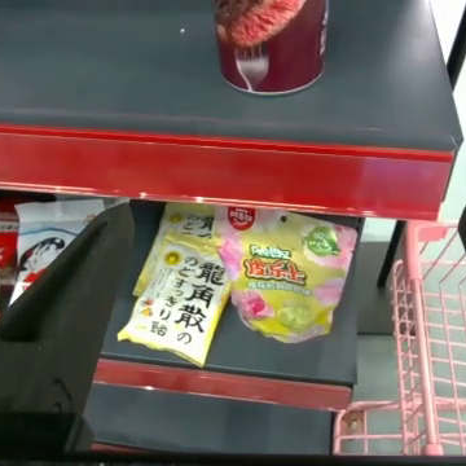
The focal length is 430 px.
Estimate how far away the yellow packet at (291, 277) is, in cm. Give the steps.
Physical size ≈ 15.1 cm
Edge pixels: (223, 260), (342, 291)
Apparent size = √((342 − 223)² + (291 − 260)²) = 123 px
Distance = focal length × physical size / apparent size = 430 × 15.1 / 123 = 52.8 cm
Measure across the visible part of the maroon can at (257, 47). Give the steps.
Physical size ≈ 5.9 cm
Edge pixels: (219, 47), (324, 47)
Apparent size = 324 − 219 = 105 px
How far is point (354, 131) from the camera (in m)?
0.228
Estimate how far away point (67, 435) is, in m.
0.063
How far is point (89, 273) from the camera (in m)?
0.096
